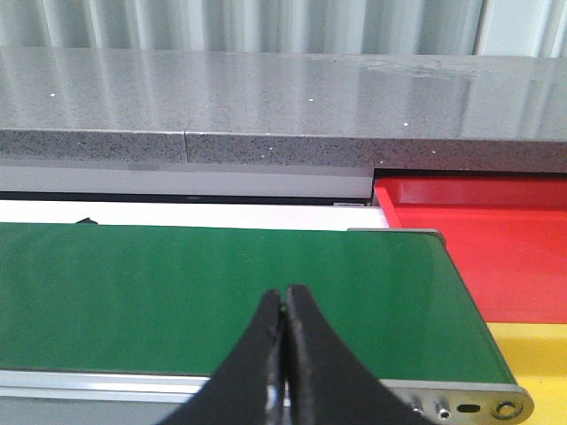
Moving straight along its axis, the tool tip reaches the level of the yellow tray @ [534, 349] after 159 mm.
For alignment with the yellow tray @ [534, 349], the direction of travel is right.
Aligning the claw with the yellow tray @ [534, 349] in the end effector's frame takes 175 mm to the right and 136 mm down.
